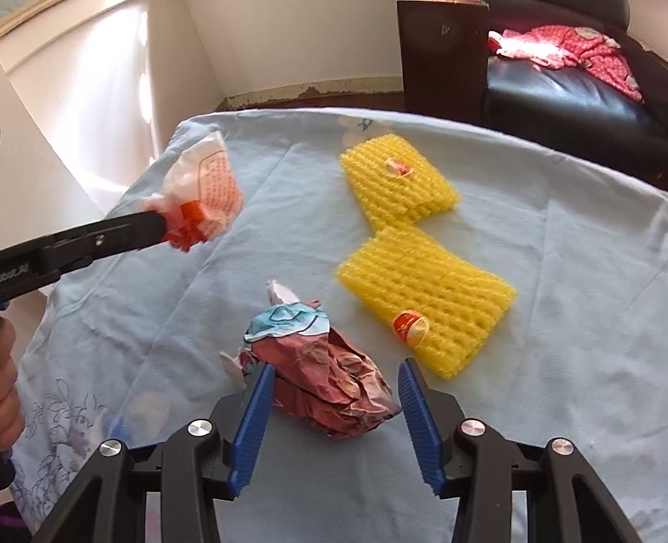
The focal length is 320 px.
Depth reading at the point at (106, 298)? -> approximately 8.2in
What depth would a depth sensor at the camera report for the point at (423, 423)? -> approximately 3.2in
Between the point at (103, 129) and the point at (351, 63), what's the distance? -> approximately 41.3in
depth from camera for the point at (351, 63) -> approximately 47.3in
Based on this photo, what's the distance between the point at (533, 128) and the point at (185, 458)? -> approximately 30.5in
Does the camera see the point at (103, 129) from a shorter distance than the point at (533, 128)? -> no
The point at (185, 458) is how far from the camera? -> approximately 2.4in
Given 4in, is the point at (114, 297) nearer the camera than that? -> no
